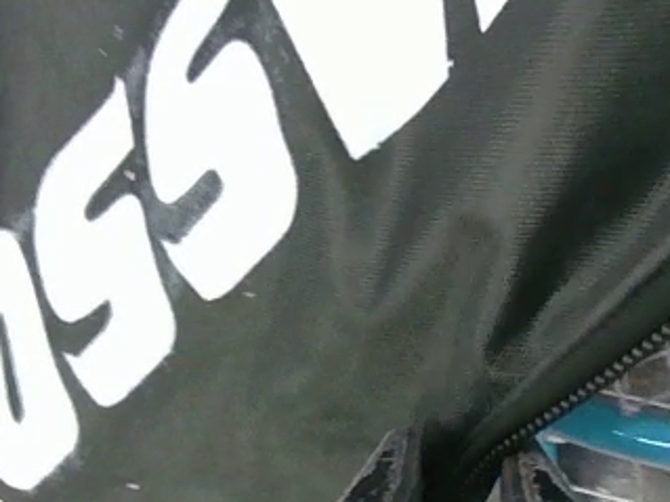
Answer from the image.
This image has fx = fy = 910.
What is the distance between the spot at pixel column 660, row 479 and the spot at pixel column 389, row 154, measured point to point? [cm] 7.2
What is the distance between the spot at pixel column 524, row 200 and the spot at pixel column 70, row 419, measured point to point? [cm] 12.5
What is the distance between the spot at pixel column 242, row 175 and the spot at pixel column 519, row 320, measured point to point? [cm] 6.5
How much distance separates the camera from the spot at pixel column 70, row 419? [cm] 21.3
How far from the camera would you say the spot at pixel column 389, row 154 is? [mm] 155
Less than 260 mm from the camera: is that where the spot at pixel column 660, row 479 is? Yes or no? Yes
